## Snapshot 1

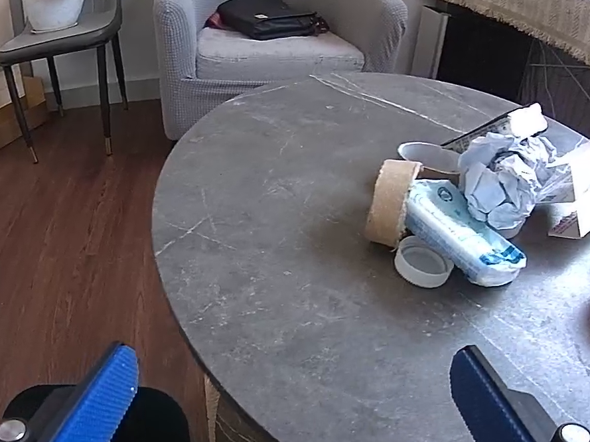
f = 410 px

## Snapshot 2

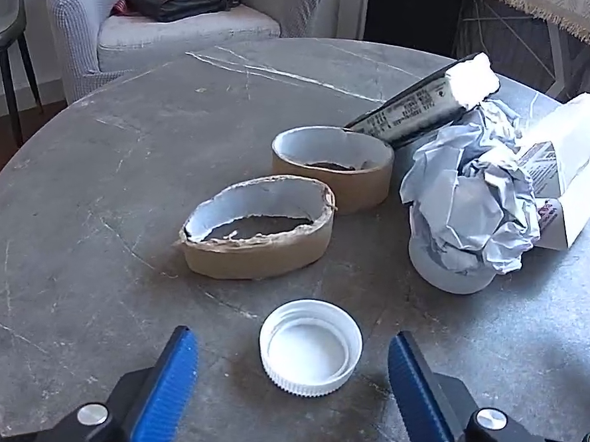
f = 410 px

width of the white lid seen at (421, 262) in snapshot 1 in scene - 21 millimeters
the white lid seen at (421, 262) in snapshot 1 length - 31 millimeters
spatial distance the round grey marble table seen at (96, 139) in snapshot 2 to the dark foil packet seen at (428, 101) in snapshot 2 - 182 millimeters
